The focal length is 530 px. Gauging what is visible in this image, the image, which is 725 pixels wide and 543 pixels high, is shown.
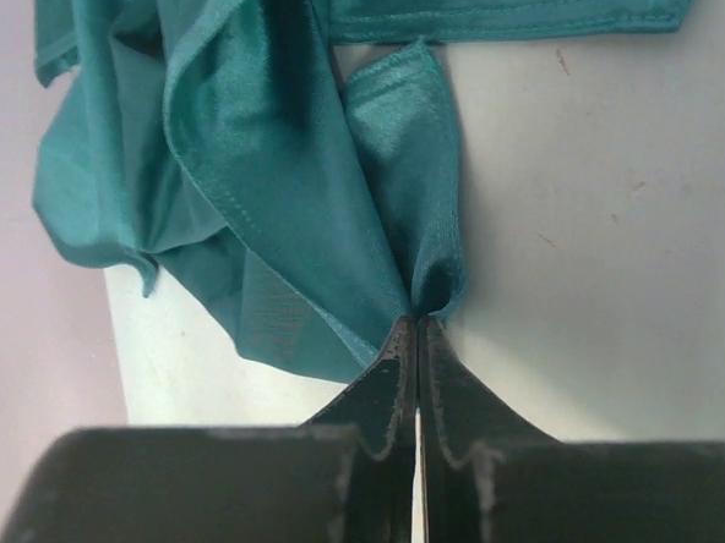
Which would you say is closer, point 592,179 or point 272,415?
point 592,179

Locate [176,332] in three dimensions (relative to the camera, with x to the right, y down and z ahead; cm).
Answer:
(-10.8, 3.6, 32.7)

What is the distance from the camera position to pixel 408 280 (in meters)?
0.15

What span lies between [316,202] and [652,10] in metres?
0.10

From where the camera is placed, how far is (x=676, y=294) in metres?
0.10

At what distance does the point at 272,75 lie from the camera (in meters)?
0.17

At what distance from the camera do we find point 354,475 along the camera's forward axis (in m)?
0.04

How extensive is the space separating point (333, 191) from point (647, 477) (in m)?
0.14

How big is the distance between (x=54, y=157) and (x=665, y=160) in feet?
1.01

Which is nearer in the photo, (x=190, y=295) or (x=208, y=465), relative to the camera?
(x=208, y=465)

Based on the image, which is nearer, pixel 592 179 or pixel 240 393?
pixel 592 179

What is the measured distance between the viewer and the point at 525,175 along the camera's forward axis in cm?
12.5

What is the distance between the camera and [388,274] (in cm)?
15.4

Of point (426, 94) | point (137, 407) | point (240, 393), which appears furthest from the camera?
point (137, 407)

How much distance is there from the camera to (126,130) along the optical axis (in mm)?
255

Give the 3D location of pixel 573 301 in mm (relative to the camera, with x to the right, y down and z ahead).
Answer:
(50, 7, 121)

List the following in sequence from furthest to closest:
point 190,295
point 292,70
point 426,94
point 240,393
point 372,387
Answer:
point 190,295 > point 240,393 > point 292,70 > point 426,94 > point 372,387

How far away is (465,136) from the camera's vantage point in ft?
0.45

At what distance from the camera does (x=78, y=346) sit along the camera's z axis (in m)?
0.51

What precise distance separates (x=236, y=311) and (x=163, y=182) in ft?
0.26

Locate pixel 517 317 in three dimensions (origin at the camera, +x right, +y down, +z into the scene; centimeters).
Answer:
(4.1, 1.2, 13.4)

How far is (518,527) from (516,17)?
0.12 m

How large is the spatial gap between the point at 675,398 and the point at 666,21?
77 millimetres
